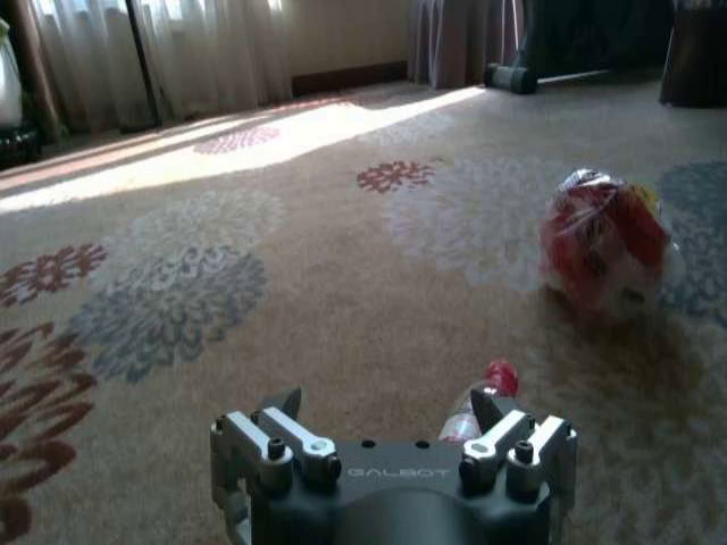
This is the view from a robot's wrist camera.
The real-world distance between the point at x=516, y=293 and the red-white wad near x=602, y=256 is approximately 11.7 cm.
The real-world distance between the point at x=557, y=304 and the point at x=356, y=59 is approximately 212.0 cm.
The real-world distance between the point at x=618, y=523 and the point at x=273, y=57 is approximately 230.8 cm.
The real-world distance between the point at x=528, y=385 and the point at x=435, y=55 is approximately 182.3 cm.
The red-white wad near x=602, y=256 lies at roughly 43.9 cm from the camera.
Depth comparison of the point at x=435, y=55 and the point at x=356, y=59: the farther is the point at x=356, y=59.
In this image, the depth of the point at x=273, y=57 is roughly 216.5 cm.
